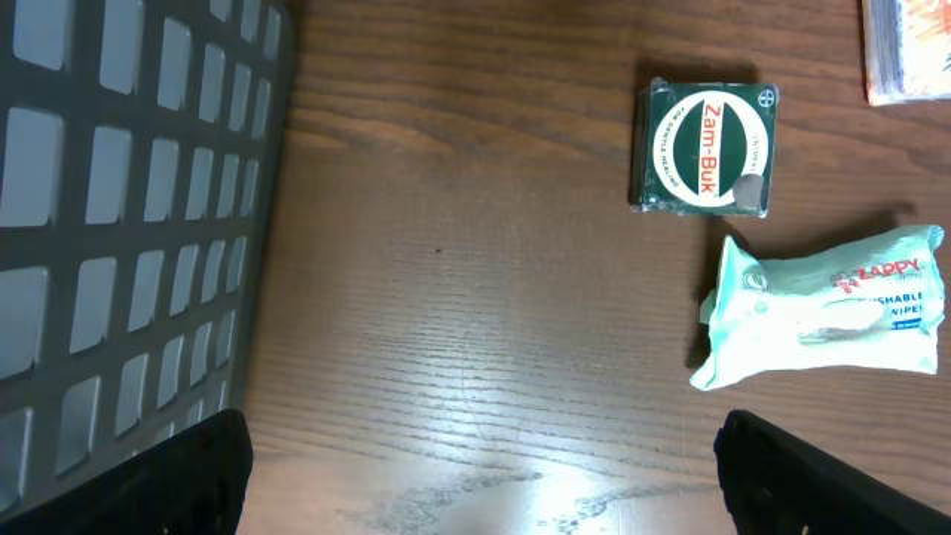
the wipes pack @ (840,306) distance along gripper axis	123 millimetres
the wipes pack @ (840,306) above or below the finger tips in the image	above
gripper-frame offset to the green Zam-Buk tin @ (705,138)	right: 110 millimetres, up: 26 millimetres, forward: 165 millimetres
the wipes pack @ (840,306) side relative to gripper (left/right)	right
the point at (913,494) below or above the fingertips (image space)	below
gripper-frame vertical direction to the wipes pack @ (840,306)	down
